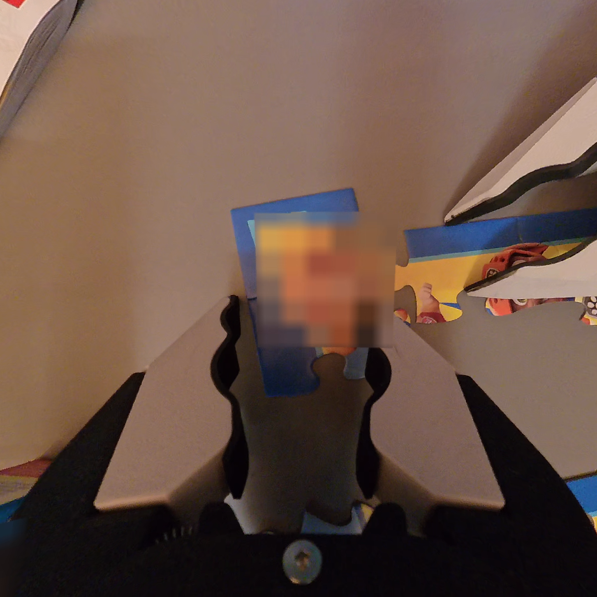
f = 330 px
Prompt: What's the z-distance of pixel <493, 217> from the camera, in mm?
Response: 164 millimeters

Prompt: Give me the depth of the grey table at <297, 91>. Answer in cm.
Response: 17.4 centimeters

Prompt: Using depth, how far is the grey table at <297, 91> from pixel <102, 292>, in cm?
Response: 13.4 centimeters

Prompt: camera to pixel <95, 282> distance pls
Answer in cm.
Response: 15.5 centimeters

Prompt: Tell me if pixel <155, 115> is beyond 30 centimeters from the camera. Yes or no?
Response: no

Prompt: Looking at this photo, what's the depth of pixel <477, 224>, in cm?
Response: 16.3 centimeters

